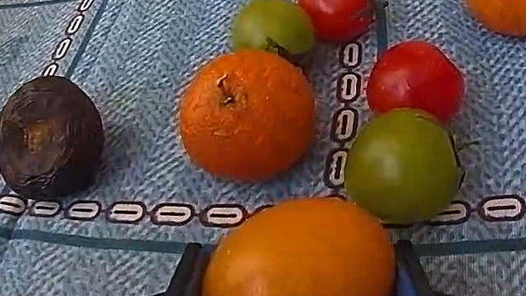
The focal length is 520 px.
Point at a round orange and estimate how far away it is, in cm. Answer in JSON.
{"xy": [246, 113], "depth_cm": 13.2}
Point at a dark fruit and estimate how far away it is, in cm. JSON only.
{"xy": [47, 136], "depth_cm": 14.7}
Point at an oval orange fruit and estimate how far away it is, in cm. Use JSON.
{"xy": [300, 278], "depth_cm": 10.0}
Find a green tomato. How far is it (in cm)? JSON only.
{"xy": [402, 165], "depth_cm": 12.1}
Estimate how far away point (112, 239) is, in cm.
14.4
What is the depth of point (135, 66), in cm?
19.3
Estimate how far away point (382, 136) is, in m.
0.124
